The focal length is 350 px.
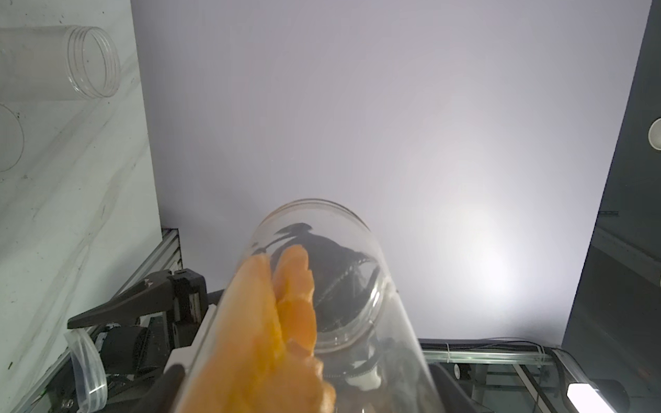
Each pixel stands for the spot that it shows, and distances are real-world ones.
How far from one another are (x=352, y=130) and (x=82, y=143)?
0.478 m

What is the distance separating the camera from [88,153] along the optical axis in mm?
484

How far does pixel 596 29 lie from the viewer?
0.675m

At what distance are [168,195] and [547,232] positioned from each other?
85.2cm

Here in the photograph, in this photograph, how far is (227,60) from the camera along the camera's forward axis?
2.227 feet

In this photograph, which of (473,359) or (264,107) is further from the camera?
(473,359)

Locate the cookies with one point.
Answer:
[259, 390]

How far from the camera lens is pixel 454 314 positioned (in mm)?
894

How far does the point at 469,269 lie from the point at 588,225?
0.263 metres

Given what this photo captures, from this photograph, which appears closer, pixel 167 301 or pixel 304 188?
pixel 167 301

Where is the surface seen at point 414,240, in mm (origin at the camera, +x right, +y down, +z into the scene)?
(188, 69, 824)

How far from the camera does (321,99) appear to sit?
0.710m

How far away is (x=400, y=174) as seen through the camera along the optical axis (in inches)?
30.28

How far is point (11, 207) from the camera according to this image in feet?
1.183

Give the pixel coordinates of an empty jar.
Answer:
(36, 62)

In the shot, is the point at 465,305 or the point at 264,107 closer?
the point at 264,107

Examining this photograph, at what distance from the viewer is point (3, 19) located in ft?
1.115

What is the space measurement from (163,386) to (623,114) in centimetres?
92.2

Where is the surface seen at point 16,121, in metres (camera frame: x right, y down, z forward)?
(-0.345, -0.088, 0.360)
